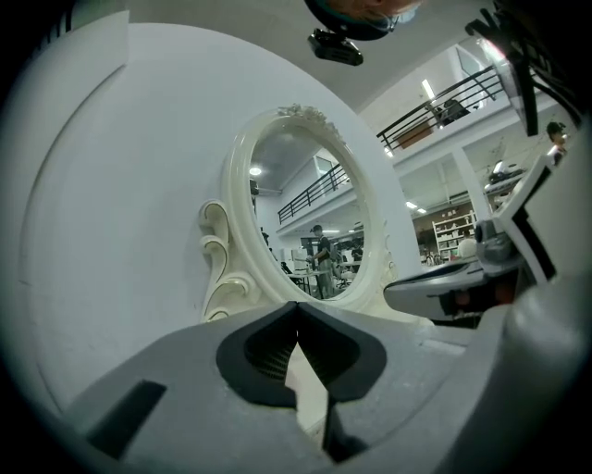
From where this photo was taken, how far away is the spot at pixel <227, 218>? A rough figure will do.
0.22 m.
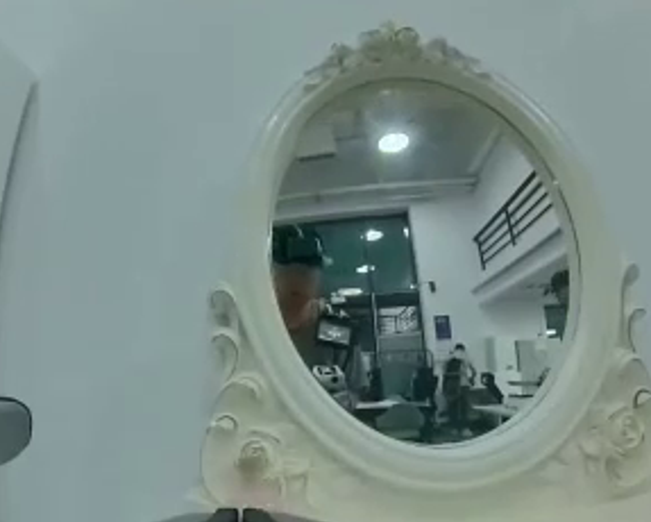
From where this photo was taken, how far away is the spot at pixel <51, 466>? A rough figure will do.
0.41 m.
